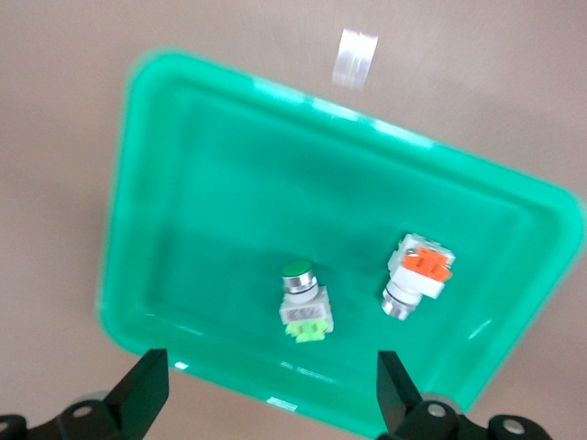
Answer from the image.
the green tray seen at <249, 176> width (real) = 33.5 centimeters.
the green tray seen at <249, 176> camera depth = 28.4 centimeters.
